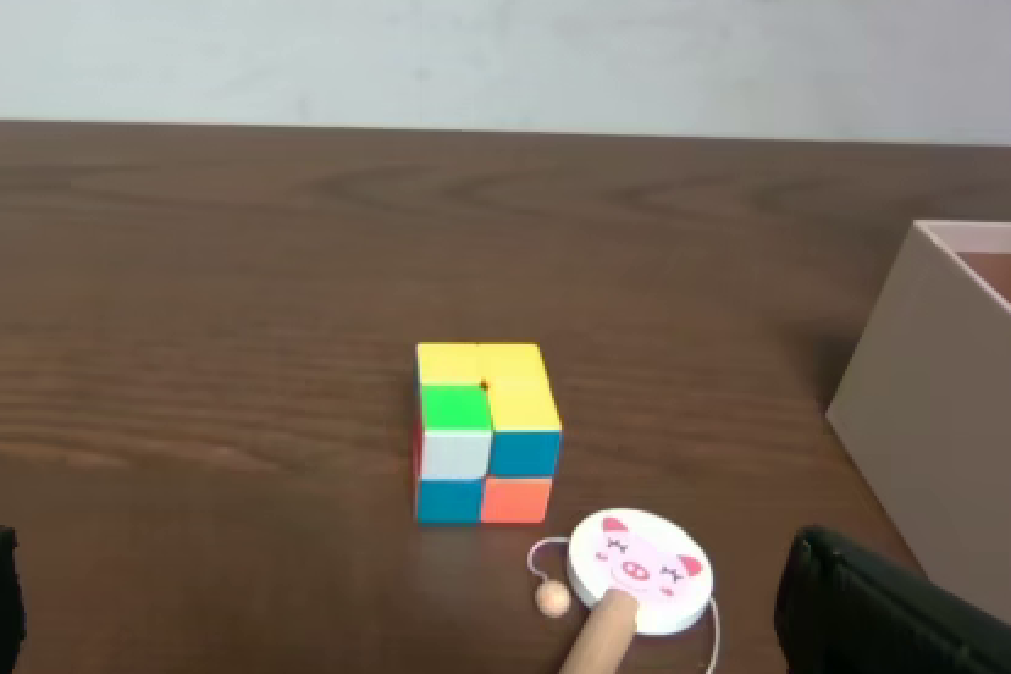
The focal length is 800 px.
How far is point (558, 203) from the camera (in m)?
0.526
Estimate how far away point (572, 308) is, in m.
0.428
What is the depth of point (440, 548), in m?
0.297
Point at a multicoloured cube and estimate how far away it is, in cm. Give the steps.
Pixel: (489, 433)
Opposite edges: (487, 345), (487, 521)
Size in pixels = 521 - 345 = 176 px
Actual size ≈ 6.7 cm
Distance from the camera = focal length × actual size / size in pixels = 800 × 6.7 / 176 = 30.5 cm
